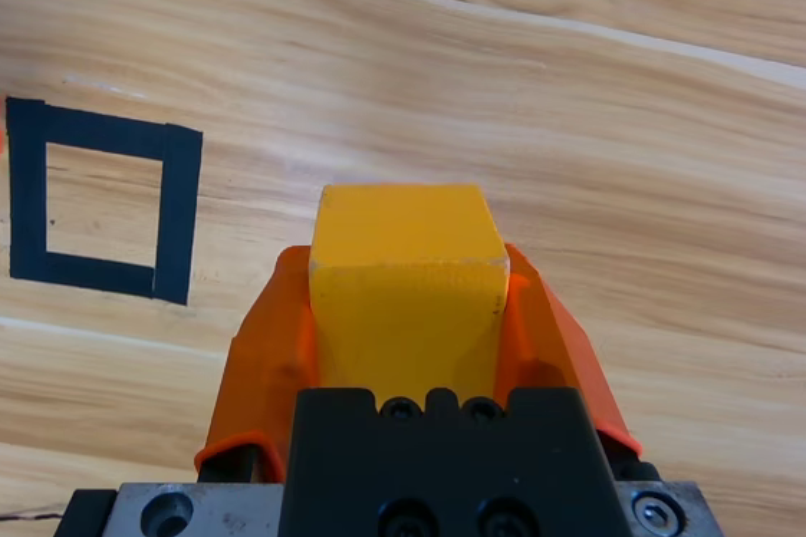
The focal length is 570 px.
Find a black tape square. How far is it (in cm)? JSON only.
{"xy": [38, 122], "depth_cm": 29.3}
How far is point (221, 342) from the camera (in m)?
0.335
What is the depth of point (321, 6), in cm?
27.5
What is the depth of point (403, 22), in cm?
27.8
